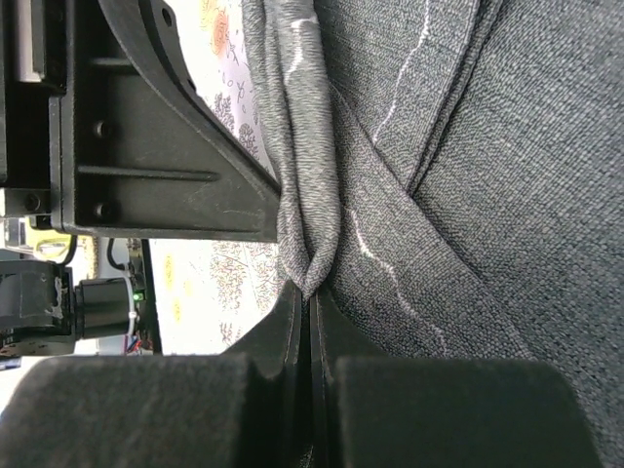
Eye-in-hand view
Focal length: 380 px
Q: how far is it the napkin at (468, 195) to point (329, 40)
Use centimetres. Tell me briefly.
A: I'd say 9.0 cm.
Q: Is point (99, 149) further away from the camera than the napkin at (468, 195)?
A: Yes
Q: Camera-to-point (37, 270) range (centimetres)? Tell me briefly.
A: 35.0 cm or so.
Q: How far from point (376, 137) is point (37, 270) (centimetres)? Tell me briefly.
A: Approximately 35.9 cm.
